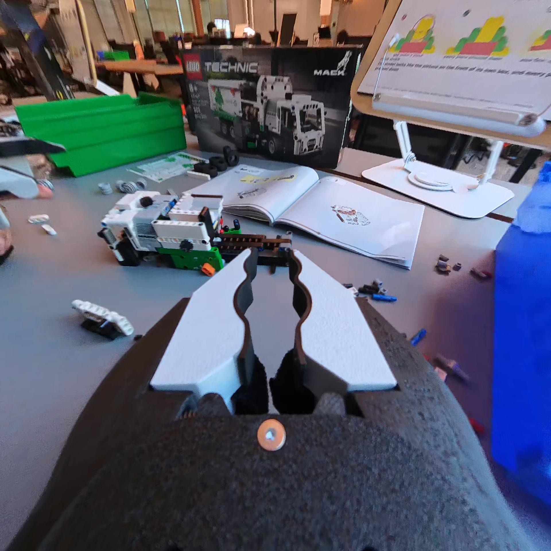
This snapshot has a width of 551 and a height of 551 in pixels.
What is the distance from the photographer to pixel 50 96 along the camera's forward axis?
1097mm

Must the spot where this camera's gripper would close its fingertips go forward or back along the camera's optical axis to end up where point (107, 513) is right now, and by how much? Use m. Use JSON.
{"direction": "back", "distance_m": 0.113}

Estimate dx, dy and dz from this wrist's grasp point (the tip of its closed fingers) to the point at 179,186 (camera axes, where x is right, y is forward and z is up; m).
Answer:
(-0.184, 0.293, 0.157)

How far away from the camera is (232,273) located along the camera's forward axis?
0.110m

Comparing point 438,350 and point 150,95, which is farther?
point 150,95

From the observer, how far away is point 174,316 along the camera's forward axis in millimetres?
85

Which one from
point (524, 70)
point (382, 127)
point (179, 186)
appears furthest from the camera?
point (382, 127)

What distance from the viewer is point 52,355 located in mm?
201

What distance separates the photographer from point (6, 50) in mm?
1952

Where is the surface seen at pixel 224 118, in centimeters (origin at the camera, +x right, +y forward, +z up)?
(-11.6, 52.2, 35.6)

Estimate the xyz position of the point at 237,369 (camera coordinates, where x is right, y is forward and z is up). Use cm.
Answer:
(-1.1, 7.0, -2.8)

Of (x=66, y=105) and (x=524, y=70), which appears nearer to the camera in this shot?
(x=524, y=70)

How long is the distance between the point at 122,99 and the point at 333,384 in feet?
2.813

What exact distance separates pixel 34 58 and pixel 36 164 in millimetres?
1001

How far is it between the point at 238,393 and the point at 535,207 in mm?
323

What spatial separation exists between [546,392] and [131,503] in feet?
0.616

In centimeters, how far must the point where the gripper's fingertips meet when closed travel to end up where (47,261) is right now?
31.5

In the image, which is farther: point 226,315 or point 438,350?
point 438,350

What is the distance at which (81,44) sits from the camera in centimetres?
85.1

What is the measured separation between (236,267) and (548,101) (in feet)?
1.281

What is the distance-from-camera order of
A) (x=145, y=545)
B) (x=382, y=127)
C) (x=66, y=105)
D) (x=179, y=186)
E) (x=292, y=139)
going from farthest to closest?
(x=382, y=127), (x=66, y=105), (x=292, y=139), (x=179, y=186), (x=145, y=545)

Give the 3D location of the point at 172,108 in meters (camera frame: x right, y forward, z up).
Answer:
(-0.238, 0.535, 0.386)

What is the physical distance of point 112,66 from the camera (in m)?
2.886

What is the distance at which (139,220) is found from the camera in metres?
0.242

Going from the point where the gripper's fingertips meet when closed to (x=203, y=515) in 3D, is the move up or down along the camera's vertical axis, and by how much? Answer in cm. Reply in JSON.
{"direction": "down", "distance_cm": 5.6}

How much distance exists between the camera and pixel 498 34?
0.912 ft

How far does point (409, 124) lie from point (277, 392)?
143.0 centimetres
